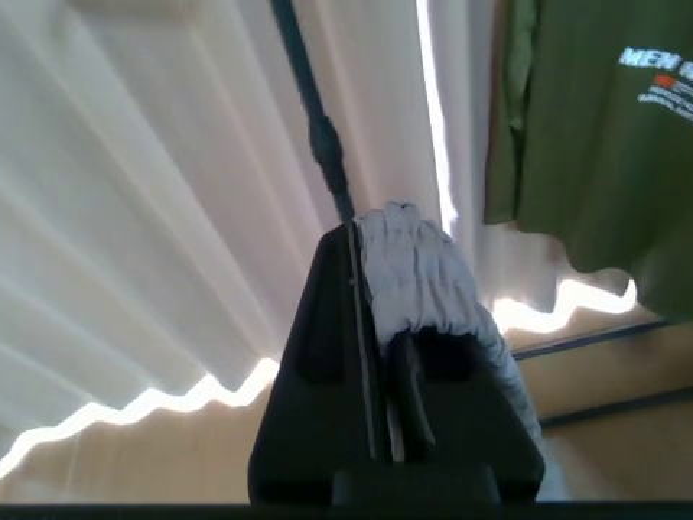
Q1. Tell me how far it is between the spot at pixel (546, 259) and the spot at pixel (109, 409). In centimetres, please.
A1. About 120 centimetres.

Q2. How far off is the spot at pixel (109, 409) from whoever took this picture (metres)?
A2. 1.29 metres.

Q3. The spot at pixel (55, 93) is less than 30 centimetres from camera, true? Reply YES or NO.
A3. NO

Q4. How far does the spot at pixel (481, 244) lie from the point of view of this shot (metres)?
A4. The camera is 0.96 metres from the spot at pixel (481, 244).

